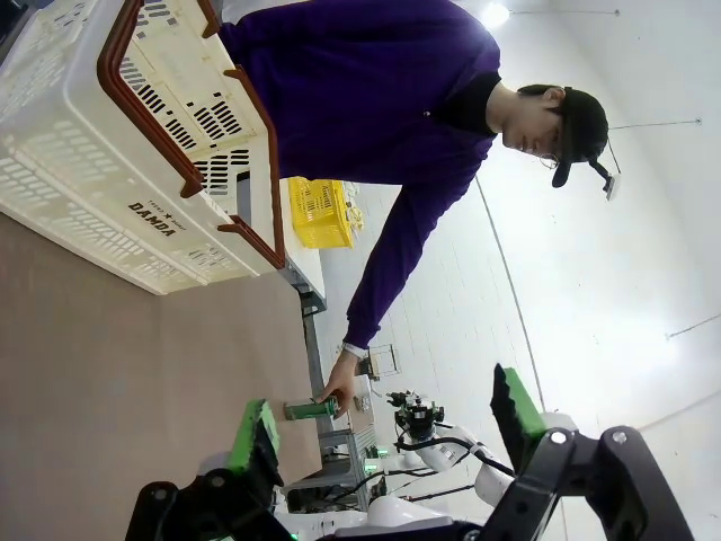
> the camera and the green can @ (306, 410) less than 140 centimeters apart? True or false?
true
> Less than 16 centimeters from the camera: is that where point (30, 357) is? True or false?
false
> What is the depth value of point (181, 389)? Answer in cm. Number only.
56.8
> Figure out whether point (149, 417) or point (278, 319) is nearer the camera.
point (149, 417)
> Tell me: point (131, 442) or point (439, 44), which is nearer the camera?
point (131, 442)
